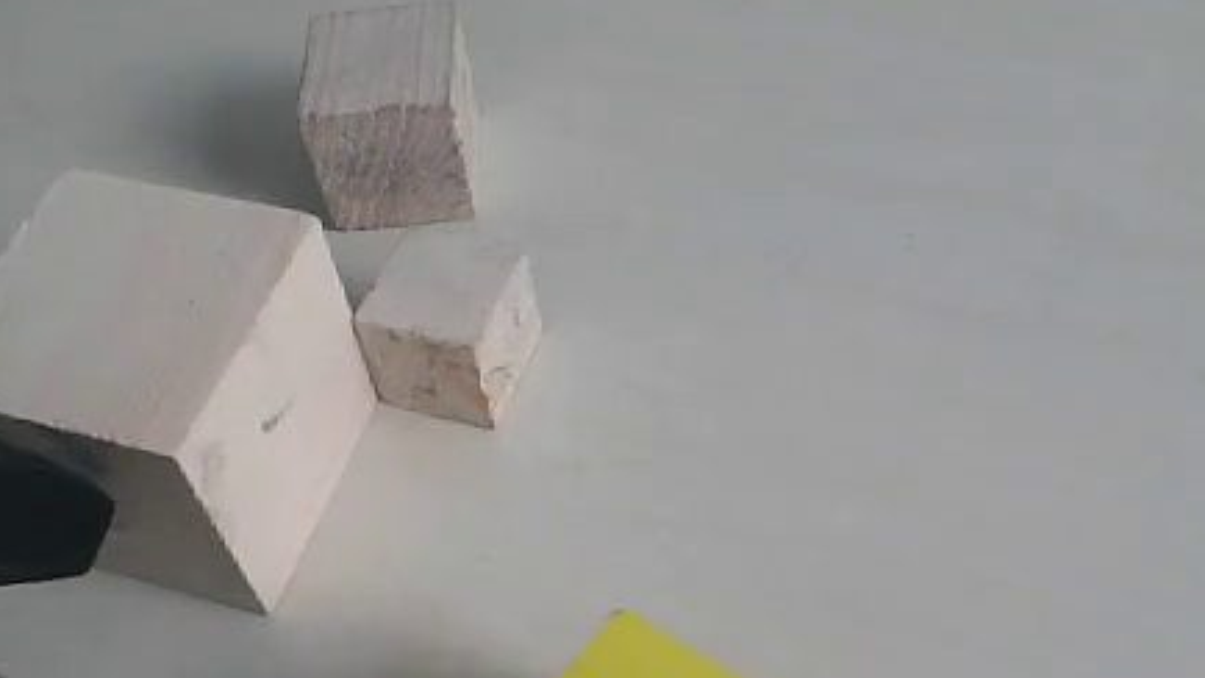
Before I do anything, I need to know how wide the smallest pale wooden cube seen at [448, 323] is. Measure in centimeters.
5.1cm
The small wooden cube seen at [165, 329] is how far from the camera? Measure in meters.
0.342m
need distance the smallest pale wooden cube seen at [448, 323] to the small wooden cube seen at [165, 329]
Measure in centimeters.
8.0cm
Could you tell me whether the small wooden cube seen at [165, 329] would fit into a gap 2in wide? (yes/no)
no
